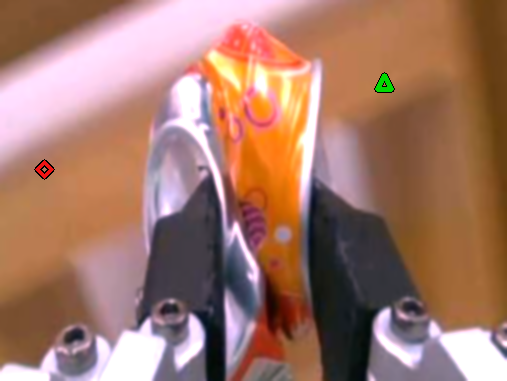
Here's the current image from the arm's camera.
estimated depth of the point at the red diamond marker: 41.1 centimetres
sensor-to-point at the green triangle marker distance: 46.2 centimetres
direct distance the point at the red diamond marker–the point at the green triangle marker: 32.0 centimetres
